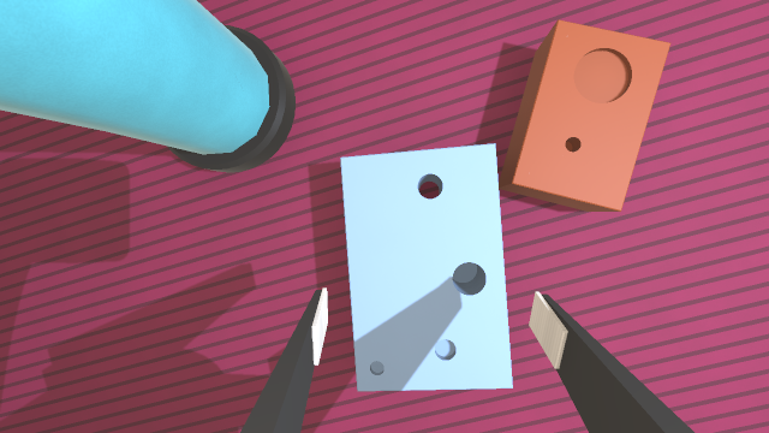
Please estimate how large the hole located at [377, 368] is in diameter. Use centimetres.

About 0.8 centimetres

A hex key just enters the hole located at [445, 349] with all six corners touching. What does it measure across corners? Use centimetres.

About 1.1 centimetres

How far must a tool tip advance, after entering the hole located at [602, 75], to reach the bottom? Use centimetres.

About 0.3 centimetres

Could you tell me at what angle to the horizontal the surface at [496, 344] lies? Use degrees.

About 0°

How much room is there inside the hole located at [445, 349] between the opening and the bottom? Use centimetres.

About 0.5 centimetres

